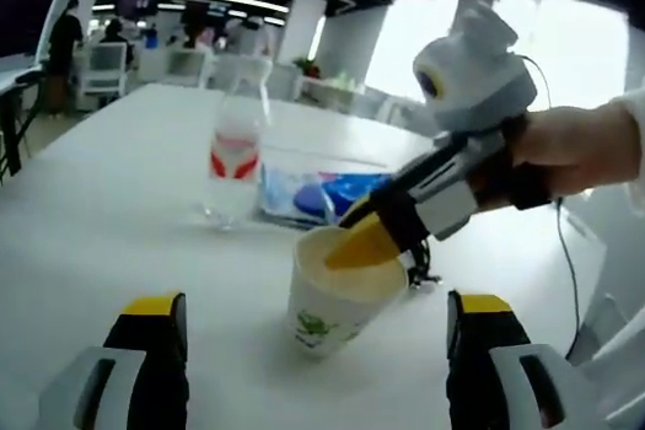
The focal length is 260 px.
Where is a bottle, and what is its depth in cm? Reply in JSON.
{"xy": [243, 109], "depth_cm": 21.9}
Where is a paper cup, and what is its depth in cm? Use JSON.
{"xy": [334, 305], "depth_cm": 13.0}
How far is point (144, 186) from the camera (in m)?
0.29
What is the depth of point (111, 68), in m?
1.84
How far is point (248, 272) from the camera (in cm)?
22.9
